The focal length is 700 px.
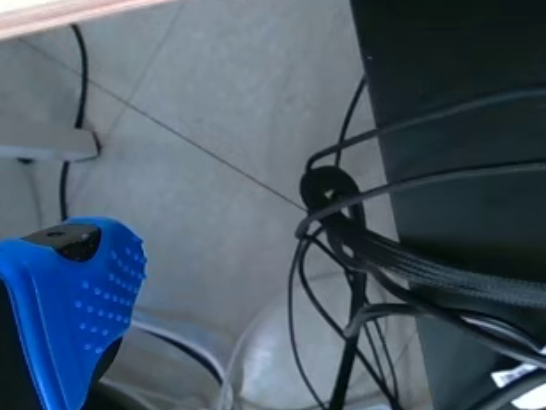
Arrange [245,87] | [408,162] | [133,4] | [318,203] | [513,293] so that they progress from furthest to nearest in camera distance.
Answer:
[245,87] > [318,203] > [408,162] > [513,293] > [133,4]

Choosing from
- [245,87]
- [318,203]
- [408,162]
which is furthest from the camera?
[245,87]

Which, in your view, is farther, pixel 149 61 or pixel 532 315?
pixel 149 61

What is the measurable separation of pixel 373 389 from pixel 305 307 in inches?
5.14

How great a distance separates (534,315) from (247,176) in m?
0.581

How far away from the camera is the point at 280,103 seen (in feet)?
2.891

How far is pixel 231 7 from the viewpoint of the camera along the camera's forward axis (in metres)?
0.884

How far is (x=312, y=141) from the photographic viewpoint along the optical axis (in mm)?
877

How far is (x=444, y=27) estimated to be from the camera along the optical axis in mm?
347

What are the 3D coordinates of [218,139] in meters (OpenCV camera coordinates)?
(-0.066, -0.082, 0.896)

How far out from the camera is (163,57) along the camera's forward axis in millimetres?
903

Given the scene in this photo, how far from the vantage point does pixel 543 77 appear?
13.41 inches

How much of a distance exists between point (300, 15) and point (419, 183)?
1.905 ft

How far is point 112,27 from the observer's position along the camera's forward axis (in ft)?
2.994

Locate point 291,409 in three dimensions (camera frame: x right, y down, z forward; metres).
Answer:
(0.025, 0.263, 0.898)

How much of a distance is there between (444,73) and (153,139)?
60.8 centimetres

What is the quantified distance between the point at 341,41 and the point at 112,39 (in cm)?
28.9

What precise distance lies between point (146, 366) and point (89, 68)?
38.5 centimetres

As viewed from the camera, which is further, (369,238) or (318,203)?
(318,203)

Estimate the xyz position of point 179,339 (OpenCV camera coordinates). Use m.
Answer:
(-0.115, 0.171, 0.901)

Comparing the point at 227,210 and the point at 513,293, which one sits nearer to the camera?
the point at 513,293

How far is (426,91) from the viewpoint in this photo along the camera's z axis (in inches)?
13.82

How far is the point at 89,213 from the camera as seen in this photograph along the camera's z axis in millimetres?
922
